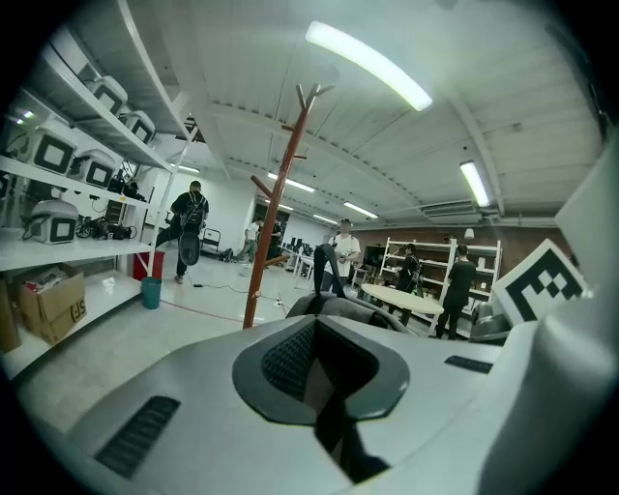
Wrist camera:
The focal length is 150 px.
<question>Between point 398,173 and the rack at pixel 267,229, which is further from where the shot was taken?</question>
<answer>point 398,173</answer>
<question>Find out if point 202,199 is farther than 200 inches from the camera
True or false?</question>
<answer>false</answer>
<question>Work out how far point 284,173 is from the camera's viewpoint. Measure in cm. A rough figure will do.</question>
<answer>approximately 42 centimetres</answer>
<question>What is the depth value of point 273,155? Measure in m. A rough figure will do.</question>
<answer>approximately 2.96 metres</answer>
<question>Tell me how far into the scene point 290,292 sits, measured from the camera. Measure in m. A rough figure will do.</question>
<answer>approximately 2.92 metres</answer>
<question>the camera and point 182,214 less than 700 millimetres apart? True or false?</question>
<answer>false</answer>
